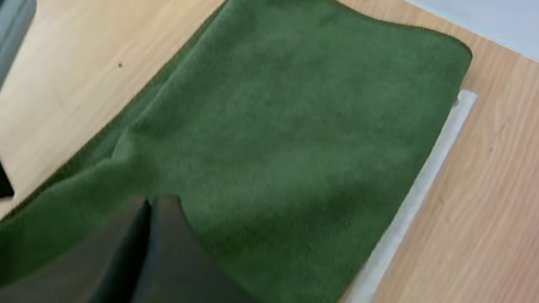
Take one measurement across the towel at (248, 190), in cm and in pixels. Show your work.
True size ≈ 19.7 cm
Edges: (146, 87), (346, 288)
Size in pixels = √((346 − 146)² + (288 − 87)²) = 284 px
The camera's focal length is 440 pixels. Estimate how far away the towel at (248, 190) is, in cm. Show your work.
Distance = focal length × true size / size in pixels = 440 × 19.7 / 284 = 30.5 cm
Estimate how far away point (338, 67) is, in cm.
33.6
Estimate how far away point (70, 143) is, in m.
0.324
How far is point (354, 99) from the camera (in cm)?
31.9
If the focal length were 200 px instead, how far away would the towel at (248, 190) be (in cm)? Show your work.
Distance = focal length × true size / size in pixels = 200 × 19.7 / 284 = 13.9 cm
